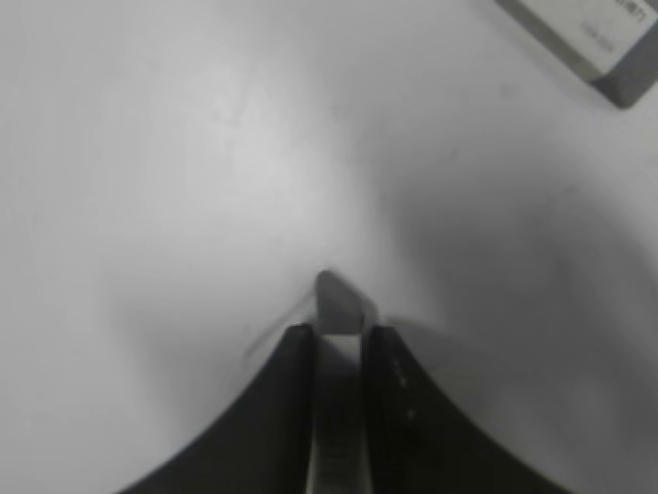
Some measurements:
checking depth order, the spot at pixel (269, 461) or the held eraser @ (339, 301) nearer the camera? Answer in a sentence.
In the comparison between the spot at pixel (269, 461) and the held eraser @ (339, 301), the closer to the camera is the spot at pixel (269, 461).

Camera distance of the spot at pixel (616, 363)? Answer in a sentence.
Looking through the camera, the spot at pixel (616, 363) is about 121 millimeters away.

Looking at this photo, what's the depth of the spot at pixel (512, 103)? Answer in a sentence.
The depth at the spot at pixel (512, 103) is 116 millimeters.

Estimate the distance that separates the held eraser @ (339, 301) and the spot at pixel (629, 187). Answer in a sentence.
Going straight from the held eraser @ (339, 301) to the spot at pixel (629, 187) covers 71 millimeters.

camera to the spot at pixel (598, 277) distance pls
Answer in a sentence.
From where the picture was taken, the spot at pixel (598, 277) is about 118 millimeters away.

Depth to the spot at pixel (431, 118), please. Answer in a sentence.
The distance from the camera to the spot at pixel (431, 118) is 118 millimeters.

